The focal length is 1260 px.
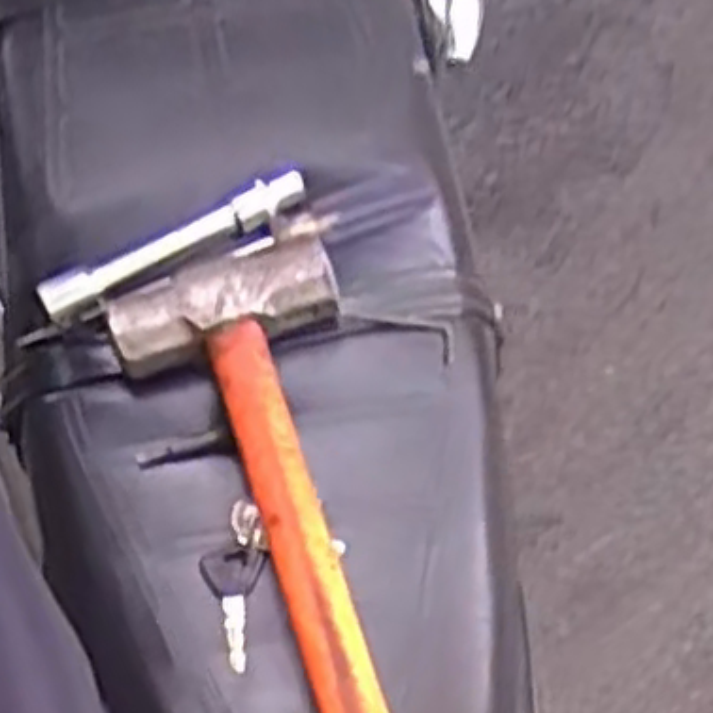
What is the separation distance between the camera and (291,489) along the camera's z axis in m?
0.596

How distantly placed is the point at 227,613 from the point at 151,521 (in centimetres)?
6.5

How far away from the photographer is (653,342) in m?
1.494

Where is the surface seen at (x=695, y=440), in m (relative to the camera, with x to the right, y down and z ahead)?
(0.385, 0.097, 1.436)

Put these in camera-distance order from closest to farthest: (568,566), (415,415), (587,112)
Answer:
(415,415) < (568,566) < (587,112)

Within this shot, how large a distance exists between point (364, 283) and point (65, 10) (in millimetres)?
241

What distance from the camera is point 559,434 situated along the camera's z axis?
4.698ft

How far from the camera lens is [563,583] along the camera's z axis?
1.382 metres

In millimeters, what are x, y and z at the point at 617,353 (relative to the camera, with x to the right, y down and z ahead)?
(306, -1, 1496)

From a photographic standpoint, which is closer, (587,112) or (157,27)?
(157,27)

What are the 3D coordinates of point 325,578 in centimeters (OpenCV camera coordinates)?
(-1.4, 10.2, 57.1)

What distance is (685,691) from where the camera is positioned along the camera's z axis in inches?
51.79

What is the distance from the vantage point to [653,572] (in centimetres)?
135.3

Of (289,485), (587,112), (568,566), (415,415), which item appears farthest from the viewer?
(587,112)

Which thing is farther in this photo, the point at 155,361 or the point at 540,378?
the point at 540,378

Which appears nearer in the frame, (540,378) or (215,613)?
(215,613)

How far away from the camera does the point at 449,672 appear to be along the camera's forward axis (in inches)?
24.73

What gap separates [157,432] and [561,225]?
948 mm

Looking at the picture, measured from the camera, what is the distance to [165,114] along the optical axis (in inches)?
30.26

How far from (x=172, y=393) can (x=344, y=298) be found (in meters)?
0.104

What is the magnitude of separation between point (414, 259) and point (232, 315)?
0.357ft

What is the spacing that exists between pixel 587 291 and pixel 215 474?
934mm

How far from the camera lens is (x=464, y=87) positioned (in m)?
1.535
